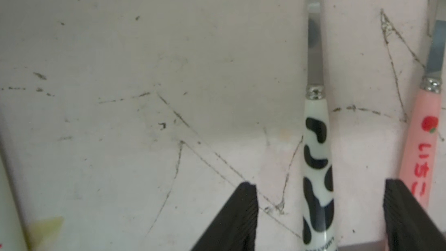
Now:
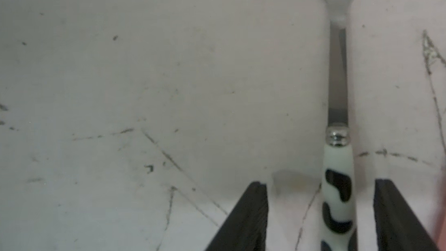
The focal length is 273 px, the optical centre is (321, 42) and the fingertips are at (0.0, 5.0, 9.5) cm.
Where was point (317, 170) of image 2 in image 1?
[300, 123]
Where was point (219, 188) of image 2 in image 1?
[219, 140]
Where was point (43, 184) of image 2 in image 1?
[72, 142]
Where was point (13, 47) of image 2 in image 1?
[52, 27]
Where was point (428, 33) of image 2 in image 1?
[384, 11]
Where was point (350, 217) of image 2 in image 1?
[326, 156]
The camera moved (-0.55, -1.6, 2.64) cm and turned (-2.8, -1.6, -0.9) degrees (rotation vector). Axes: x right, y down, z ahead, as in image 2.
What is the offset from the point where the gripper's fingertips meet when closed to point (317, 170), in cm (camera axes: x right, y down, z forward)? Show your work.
In image 1: (300, 123)
Lens distortion: small
Without the rotation = (300, 123) rotated by (2.8, 1.6, 0.9) degrees = (307, 108)
Parallax in y = 108 − 170 = -62 px
Pixels from centre = 108 − 42 = 66 px
Depth = (focal length × move down − pixels from centre × move ahead) / parallax = (273 × (-1.6) − 66 × 2.64) / (-62) = (-436.8 − 174.24) / (-62) = -611.04 / (-62) = 9.9 cm
Right of the camera ≈ -0.1 cm
Down from the camera ≈ 4.3 cm
From the fingertips = (right, down, depth) − fingertips = (-0.1, 4.3, 9.9) − (0.0, 5.0, 9.5) = (-0.1, -0.7, 0.4) cm
Between the fingers? maybe
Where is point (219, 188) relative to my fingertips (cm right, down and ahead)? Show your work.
In image 1: (219, 140)
Lens distortion: small
Without the rotation = (219, 140) rotated by (2.8, 1.6, 0.9) degrees = (228, 123)
Parallax in y = 123 − 188 = -65 px
Pixels from centre = 123 − 42 = 81 px
Depth = (focal length × move down − pixels from centre × move ahead) / parallax = (273 × (-1.6) − 81 × 2.64) / (-65) = (-436.8 − 213.84) / (-65) = -650.64 / (-65) = 10.0 cm
Right of the camera ≈ -3.7 cm
Down from the camera ≈ 5.0 cm
From the fingertips = (right, down, depth) − fingertips = (-3.7, 5.0, 10.0) − (0.0, 5.0, 9.5) = (-3.7, 0.0, 0.5) cm
Between the fingers? maybe
